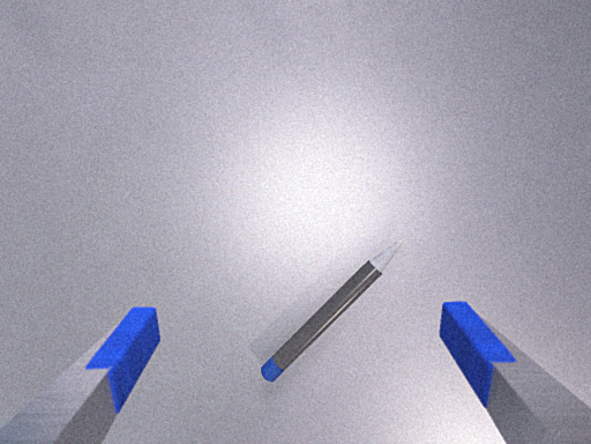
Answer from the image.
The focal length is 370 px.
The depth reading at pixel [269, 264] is 178 millimeters.
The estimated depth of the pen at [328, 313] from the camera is 170 millimeters.
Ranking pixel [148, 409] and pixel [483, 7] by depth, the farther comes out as pixel [148, 409].
